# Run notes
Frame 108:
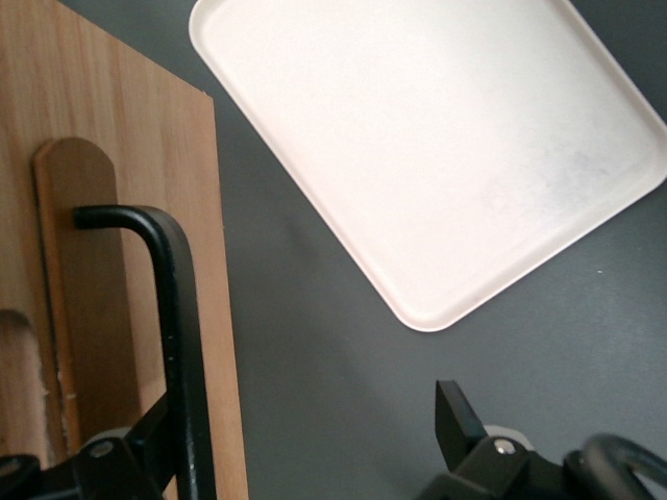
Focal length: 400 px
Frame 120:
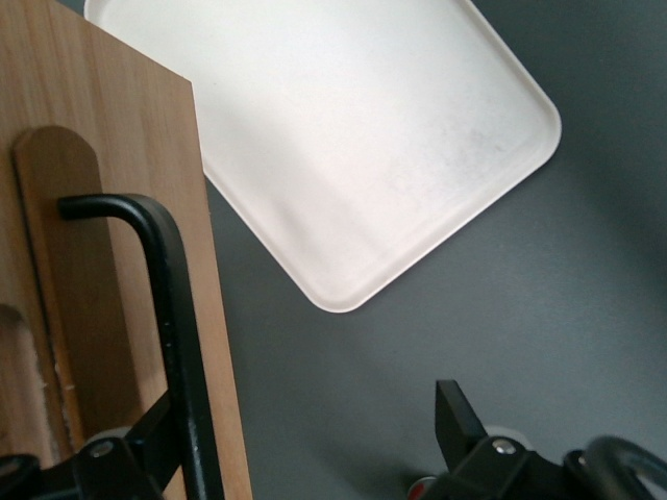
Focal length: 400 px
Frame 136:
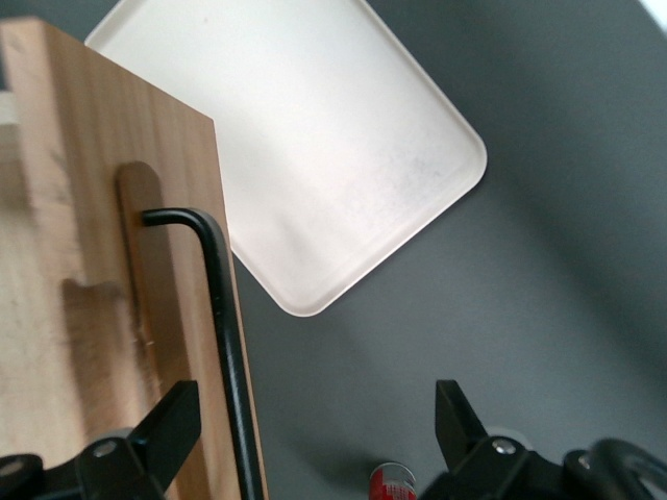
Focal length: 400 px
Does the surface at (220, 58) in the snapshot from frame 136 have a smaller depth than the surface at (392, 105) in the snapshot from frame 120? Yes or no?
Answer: No.
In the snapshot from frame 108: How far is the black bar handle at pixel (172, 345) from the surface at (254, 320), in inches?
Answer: 11.9
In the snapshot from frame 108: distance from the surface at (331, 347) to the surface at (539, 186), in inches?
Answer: 9.6
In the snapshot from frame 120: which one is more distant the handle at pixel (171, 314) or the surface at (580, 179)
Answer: surface at (580, 179)
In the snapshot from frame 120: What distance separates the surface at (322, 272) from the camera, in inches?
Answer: 15.2
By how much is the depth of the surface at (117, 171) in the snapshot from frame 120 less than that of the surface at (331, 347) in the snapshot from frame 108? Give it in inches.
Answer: 9.5
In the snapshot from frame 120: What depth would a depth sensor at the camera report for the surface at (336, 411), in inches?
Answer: 16.1
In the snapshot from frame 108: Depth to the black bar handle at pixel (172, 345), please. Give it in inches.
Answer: 4.5
